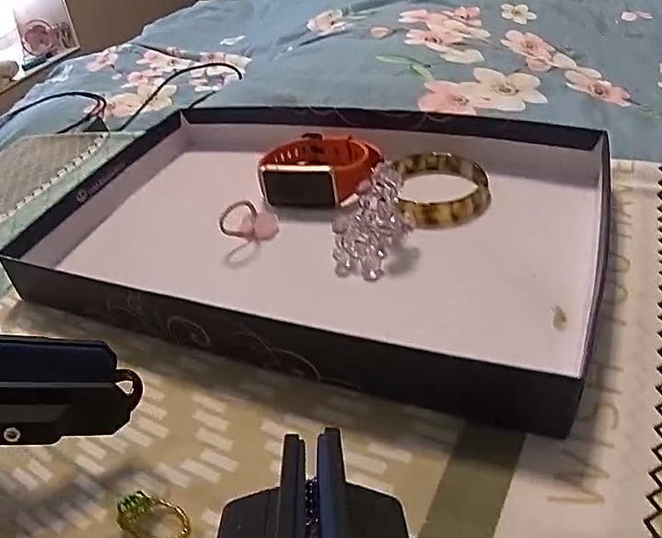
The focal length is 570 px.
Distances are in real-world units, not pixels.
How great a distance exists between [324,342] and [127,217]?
0.676ft

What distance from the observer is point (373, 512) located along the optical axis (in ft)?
0.31

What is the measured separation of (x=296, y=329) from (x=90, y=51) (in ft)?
8.64

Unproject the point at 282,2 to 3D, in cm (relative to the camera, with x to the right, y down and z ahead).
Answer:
(-10.5, -61.0, 118.8)

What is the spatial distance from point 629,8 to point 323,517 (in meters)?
1.19

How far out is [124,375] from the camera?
0.19 metres

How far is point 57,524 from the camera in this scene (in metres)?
0.18

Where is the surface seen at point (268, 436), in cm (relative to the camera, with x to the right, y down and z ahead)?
(-2.3, 6.1, 20.1)

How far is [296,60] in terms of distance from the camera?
26.98 inches

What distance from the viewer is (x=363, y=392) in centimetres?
20.9

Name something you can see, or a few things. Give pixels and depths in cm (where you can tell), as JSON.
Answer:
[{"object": "cable", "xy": [154, 95]}, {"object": "purple beaded bracelet", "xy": [314, 503]}, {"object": "clear bead bracelet", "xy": [371, 231]}, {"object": "yellow-green ring", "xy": [149, 518]}, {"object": "patterned bangle", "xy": [441, 189]}, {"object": "orange watch", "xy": [317, 171], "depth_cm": 30.0}]

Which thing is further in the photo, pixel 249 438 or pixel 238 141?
pixel 238 141

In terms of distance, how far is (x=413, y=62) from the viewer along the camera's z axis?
61.9 centimetres

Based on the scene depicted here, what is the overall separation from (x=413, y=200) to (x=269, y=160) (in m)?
0.09

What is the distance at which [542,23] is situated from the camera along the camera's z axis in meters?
0.81

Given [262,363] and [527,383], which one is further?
[262,363]

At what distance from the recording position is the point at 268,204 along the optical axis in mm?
327

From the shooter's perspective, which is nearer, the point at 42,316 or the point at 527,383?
the point at 527,383
